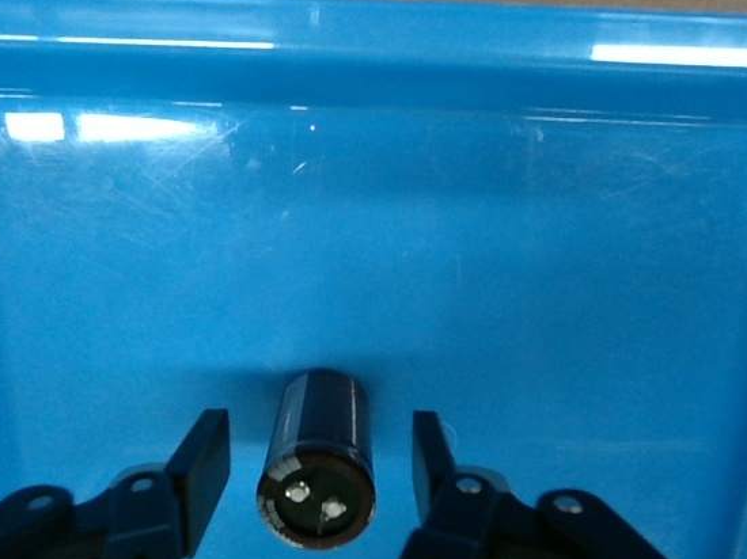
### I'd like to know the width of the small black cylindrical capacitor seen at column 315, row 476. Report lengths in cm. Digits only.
2.7

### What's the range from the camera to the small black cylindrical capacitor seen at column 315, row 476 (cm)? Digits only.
12.9

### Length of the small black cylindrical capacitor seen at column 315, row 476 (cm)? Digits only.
5.3

